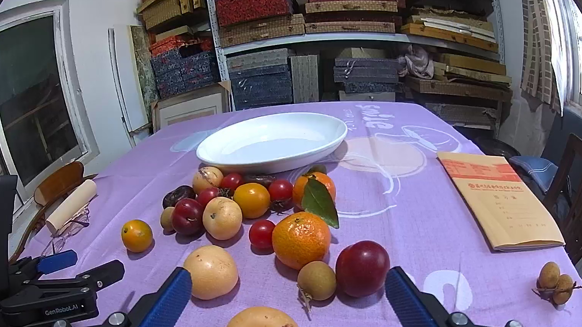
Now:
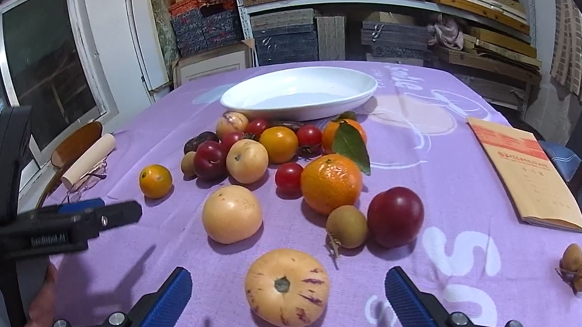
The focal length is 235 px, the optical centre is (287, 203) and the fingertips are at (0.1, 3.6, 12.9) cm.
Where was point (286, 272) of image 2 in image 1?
out of view
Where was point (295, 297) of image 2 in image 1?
out of view
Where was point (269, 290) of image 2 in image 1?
out of view
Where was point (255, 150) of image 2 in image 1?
[229, 209]
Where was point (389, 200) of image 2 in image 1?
[355, 256]
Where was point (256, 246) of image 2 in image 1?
[234, 301]
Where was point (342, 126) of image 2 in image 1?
[311, 181]
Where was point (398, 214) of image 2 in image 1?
[364, 267]
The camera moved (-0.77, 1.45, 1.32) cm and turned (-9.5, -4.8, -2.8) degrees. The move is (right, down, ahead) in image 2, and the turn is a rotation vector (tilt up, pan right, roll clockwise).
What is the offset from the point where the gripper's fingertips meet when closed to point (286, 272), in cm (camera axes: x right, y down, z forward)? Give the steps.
In image 1: out of view, so can't triangulate
Depth by eye ≈ 12.0 cm
Right of the camera = (x − centre x) × depth ÷ focal length = (286 − 287) × 12.0 ÷ 235 = -0.1 cm
Down from the camera = (y − centre y) × depth ÷ focal length = (272 − 203) × 12.0 ÷ 235 = 3.5 cm
Offset = (right, down, depth) − fingertips = (-0.1, 3.5, 12.0) − (0.1, 3.6, 12.9) = (-0.2, -0.1, -0.9) cm
Between the fingers? yes
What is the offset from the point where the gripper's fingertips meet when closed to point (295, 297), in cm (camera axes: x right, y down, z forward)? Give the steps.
In image 1: out of view, so can't triangulate
Depth by eye ≈ 11.0 cm
Right of the camera ≈ 0.4 cm
Down from the camera ≈ 4.6 cm
Offset = (right, down, depth) − fingertips = (0.4, 4.6, 11.0) − (0.1, 3.6, 12.9) = (0.3, 1.0, -1.9) cm
Between the fingers? yes
